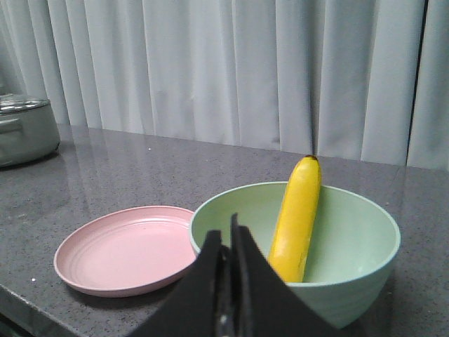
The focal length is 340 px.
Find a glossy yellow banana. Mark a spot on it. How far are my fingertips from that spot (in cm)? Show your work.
Where the fingertips would meet: at (231, 255), depth ≈ 11.7 cm
Glossy yellow banana: at (287, 256), depth ≈ 36.3 cm
Forward = object depth − fingertip depth = 36.3 − 11.7 = 24.6 cm
Right of the fingertips ≈ 6.6 cm
Down from the fingertips ≈ 6.9 cm
Distance = √(forward² + right² + down²) = √(24.6² + 6.6² + 6.9²) = 26.4 cm
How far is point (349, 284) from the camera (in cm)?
25.4
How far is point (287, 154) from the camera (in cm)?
85.2
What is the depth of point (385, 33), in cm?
67.9
